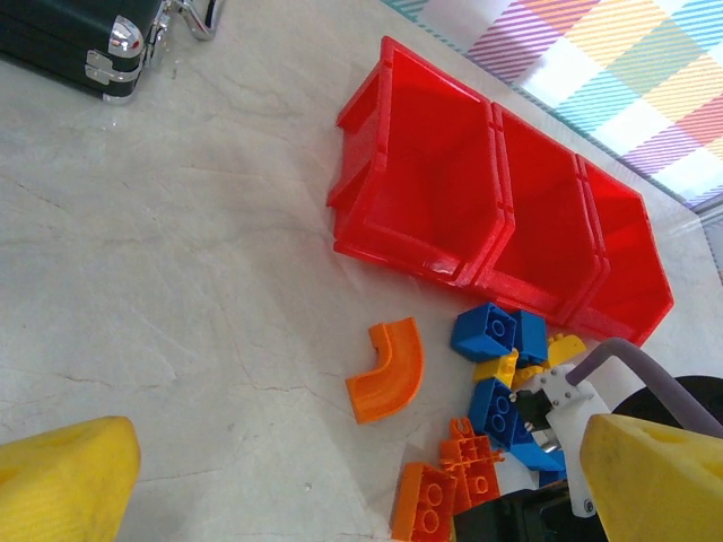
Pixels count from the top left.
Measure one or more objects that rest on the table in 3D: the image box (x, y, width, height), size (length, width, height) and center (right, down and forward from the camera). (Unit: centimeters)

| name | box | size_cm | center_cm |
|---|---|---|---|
| orange curved pipe | [346, 317, 78, 106] | [8.3, 4.7, 1.8] | [1.9, 7.2, 32.3] |

